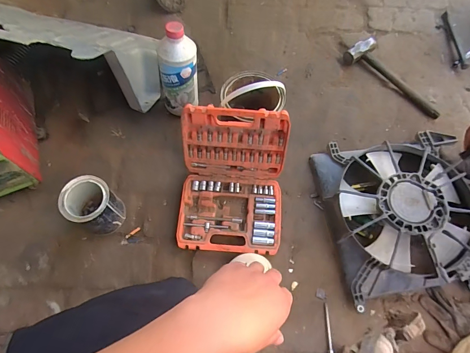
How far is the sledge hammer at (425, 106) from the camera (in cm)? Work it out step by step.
Edges: (342, 54), (440, 113)
Actual span parallel to the image plane: about 35.3 cm
Apparent span = sqrt((440 - 342)^2 + (113 - 54)^2) = 114 px
Focal length: about 320 px
Distance = focal length * actual span / apparent span = 320 * 35.3 / 114 = 99.1 cm
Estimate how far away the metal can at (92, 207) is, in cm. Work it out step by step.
Edges: (57, 206), (125, 206)
Actual span parallel to the image plane: about 16.0 cm
Apparent span = 125 - 57 = 68 px
Distance = focal length * actual span / apparent span = 320 * 16.0 / 68 = 75.3 cm
